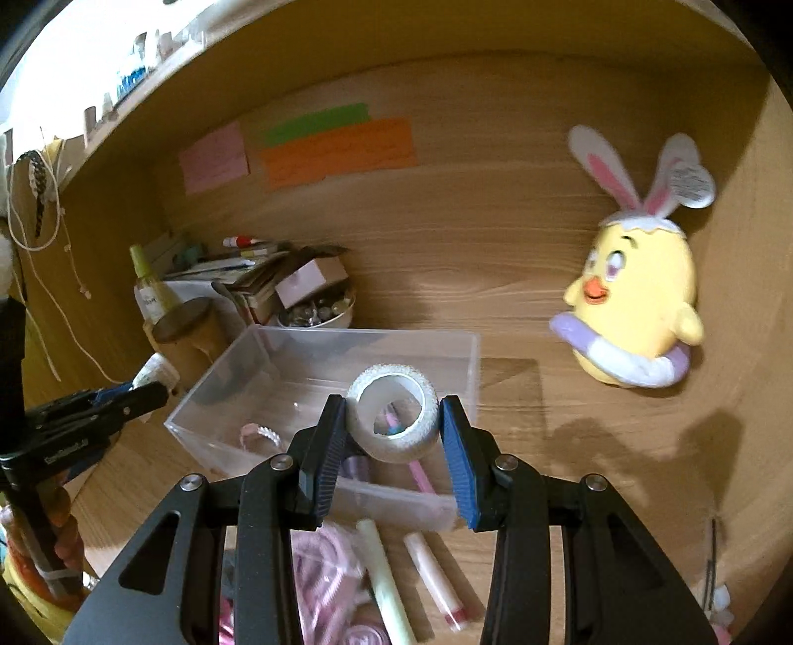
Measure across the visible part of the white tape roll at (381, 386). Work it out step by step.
Real size ~ 3.9 cm
Edge pixels: (392, 364), (392, 462)
Size in pixels = 462 - 364 = 98 px
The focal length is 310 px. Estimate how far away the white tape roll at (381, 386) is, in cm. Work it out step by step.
Distance from the camera = focal length * real size / size in pixels = 310 * 3.9 / 98 = 12.3 cm
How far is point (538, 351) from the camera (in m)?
0.347
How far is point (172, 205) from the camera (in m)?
0.426
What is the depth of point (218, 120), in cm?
32.3
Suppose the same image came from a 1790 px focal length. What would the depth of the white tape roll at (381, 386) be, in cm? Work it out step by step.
Distance from the camera = focal length * real size / size in pixels = 1790 * 3.9 / 98 = 71.2 cm
